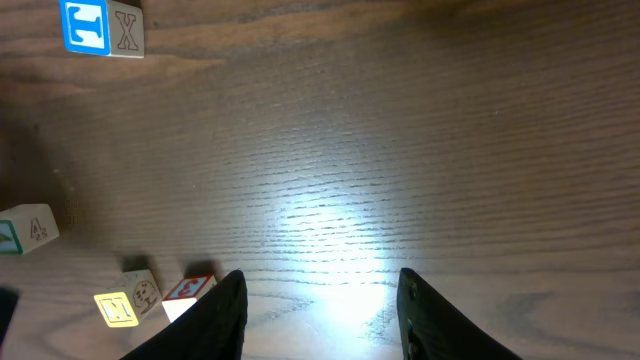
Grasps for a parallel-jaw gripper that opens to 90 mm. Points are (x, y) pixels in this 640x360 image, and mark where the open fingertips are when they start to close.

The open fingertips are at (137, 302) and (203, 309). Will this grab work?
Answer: No

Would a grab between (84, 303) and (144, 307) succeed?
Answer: No

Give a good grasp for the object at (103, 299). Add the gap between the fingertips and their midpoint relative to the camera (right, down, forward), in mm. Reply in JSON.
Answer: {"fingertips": [[114, 259], [159, 321]], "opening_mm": 65, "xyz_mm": [-150, 94, 268]}

